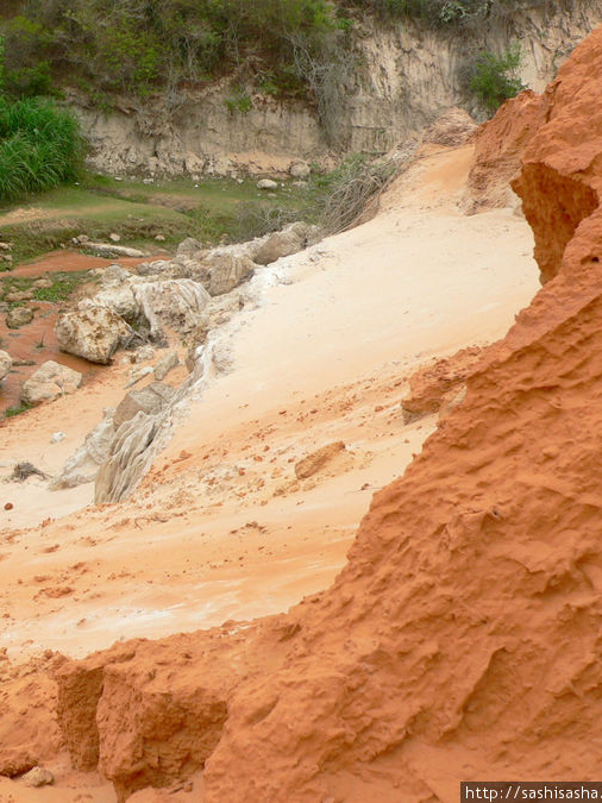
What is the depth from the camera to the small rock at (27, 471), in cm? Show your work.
Edge pixels: (10, 478), (48, 475)
True size across the line of sight ~ 35.7 cm
Apparent size = sqrt((48 - 10)**2 + (478 - 475)**2) = 38 px
Focal length ~ 930 px
Distance from the camera = focal length * true size / apparent size = 930 * 35.7 / 38 = 873.7 cm
